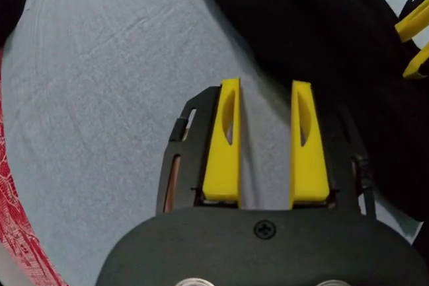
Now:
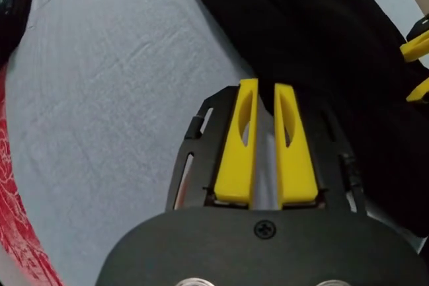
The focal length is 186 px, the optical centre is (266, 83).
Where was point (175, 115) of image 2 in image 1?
[168, 87]
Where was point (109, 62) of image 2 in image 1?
[104, 37]
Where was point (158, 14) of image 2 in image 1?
out of view
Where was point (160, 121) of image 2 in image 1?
[153, 93]
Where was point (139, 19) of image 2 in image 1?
out of view
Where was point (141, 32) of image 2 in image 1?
[137, 8]
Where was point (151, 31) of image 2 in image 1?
[147, 6]
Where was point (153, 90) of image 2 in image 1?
[147, 62]
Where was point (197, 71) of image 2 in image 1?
[192, 44]
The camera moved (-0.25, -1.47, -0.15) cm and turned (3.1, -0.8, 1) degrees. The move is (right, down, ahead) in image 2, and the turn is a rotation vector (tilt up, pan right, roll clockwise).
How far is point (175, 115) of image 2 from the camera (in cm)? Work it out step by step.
Match in image 1: (168, 87)
Lens distortion: too large to triangulate
Depth by eye: about 14.6 cm
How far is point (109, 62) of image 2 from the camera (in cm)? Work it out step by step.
Match in image 1: (104, 37)
Lens distortion: too large to triangulate
Depth by eye: about 15.0 cm
